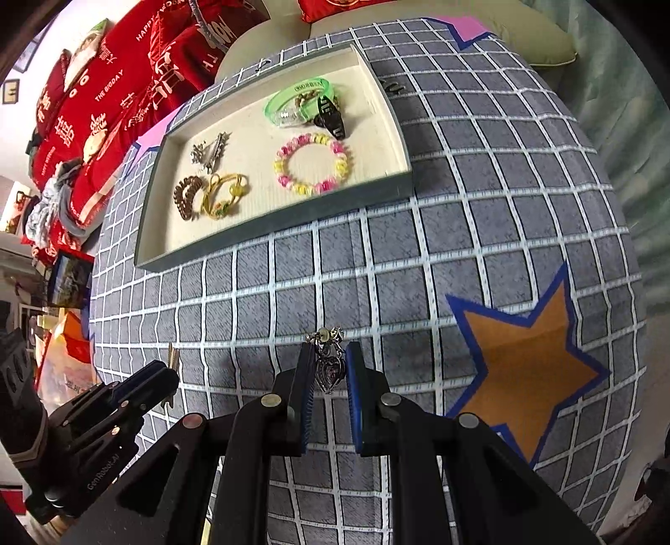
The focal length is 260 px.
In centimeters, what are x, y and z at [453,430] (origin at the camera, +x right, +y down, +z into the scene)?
(3.7, 4.2, 6.1)

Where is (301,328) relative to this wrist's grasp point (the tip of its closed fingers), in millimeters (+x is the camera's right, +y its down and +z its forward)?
(-20, -6, 54)

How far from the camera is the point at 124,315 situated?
276 mm

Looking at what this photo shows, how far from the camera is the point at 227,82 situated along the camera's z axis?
1.016ft

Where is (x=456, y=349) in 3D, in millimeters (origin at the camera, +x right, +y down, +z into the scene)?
(83, 40, 149)

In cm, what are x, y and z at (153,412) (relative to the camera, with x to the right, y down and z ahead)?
(-21.1, 15.1, 23.1)

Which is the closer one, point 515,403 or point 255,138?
point 515,403

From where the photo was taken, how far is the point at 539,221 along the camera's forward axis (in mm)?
141

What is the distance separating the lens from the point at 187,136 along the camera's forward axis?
0.948 ft

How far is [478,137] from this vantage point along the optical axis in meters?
0.17

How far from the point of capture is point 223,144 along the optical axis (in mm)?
256

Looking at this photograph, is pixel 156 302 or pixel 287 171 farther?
pixel 156 302

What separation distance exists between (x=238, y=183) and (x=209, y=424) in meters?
0.21

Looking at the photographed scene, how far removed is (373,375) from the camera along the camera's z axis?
0.295 ft

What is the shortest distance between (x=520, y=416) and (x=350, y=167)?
9.06 inches

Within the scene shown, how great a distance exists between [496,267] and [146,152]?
0.56 metres

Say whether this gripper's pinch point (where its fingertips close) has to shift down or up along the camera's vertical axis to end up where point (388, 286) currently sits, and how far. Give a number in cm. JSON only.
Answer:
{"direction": "up", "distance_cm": 3.7}

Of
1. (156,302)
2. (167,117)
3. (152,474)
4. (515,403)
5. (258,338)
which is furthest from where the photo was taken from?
(167,117)

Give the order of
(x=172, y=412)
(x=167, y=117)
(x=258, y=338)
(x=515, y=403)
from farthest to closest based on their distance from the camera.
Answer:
(x=167, y=117) → (x=172, y=412) → (x=258, y=338) → (x=515, y=403)

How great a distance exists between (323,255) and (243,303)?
78mm

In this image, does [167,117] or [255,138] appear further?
[167,117]

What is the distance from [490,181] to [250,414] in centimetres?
21.0

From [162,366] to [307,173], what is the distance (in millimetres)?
197

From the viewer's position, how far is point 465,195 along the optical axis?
0.534ft

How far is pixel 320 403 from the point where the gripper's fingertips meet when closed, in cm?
6.4

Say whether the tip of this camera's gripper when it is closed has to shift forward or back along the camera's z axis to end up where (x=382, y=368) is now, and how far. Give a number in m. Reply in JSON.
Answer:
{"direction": "forward", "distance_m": 0.032}

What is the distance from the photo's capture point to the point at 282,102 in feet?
0.77
